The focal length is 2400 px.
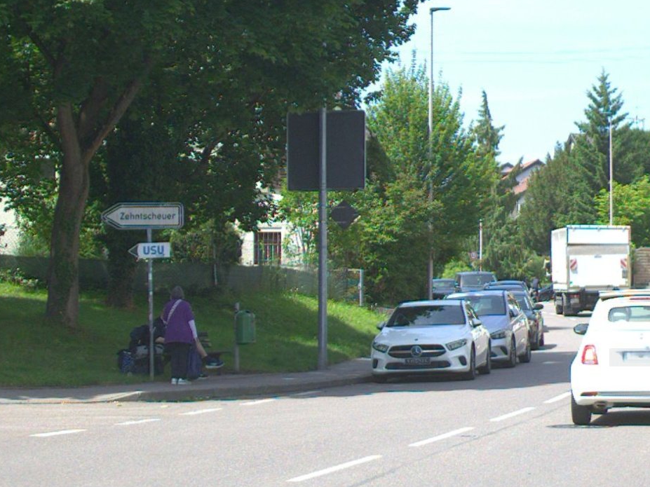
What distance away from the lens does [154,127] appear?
5113cm

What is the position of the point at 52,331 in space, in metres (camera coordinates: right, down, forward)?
(-4.70, 1.51, 41.67)

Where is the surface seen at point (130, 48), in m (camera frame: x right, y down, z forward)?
(-3.45, -3.44, 43.13)

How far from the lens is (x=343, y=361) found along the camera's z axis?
45.1 meters

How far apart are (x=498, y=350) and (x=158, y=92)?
754 cm

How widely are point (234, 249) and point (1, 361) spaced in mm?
22253

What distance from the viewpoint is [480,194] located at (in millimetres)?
74597

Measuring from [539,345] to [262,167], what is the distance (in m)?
8.86

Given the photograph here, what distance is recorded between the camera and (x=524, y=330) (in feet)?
155

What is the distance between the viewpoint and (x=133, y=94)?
4365 cm

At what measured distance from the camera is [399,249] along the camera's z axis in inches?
2841

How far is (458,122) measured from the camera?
7466cm

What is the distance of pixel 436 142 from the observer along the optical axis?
2910 inches

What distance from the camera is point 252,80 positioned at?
1665 inches

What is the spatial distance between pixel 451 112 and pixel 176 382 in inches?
1494

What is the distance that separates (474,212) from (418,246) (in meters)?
2.88

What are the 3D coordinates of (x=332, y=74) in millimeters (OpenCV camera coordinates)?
(128, -2890, 41449)
